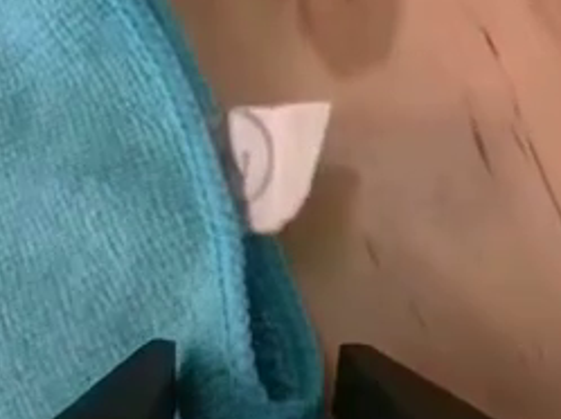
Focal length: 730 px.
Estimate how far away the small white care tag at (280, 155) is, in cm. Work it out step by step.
Real size ≈ 1.9 cm
Opposite edges: (277, 104), (285, 225)
Size in the image = √((285 − 277)² + (225 − 104)²) = 121 px
Distance from the camera = focal length × real size ÷ size in the image = 730 × 1.9 ÷ 121 = 11.5 cm
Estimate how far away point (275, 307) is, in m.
0.108
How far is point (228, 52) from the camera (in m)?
0.119
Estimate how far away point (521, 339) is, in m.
0.097
